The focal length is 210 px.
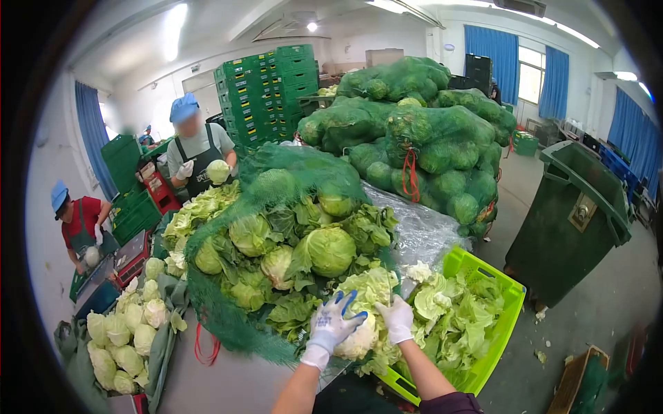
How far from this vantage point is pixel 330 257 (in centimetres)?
58.8

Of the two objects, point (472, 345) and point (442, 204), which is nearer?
point (472, 345)

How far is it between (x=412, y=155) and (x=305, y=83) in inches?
96.18

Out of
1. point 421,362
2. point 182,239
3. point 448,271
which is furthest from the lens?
point 448,271

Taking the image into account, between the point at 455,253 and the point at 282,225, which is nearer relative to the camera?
the point at 282,225

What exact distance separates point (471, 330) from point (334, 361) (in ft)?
1.512

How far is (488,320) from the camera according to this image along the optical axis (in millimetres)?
576

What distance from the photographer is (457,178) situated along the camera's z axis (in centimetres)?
85.4

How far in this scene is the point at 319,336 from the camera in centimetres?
36.9

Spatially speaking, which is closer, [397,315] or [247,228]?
[397,315]

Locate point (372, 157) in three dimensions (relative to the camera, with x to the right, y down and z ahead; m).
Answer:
(0.111, -0.300, 1.016)

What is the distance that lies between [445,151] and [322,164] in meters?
0.584

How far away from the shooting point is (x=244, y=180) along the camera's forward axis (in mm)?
1077

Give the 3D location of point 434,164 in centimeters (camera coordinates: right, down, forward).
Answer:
(34.5, -22.1, 80.4)

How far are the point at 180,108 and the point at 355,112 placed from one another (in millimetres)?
1069

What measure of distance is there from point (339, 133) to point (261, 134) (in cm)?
221.9

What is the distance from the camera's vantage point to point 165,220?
3.025ft

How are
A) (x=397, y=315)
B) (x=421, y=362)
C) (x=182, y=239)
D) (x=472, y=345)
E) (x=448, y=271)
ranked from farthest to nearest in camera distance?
(x=448, y=271)
(x=182, y=239)
(x=472, y=345)
(x=397, y=315)
(x=421, y=362)

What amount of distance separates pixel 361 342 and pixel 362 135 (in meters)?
0.998

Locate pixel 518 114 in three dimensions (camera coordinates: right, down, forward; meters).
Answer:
(4.664, -2.867, 3.956)

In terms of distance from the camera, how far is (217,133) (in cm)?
111.8

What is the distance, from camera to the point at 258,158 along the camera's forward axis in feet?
4.193

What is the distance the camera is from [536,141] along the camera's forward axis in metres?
2.747
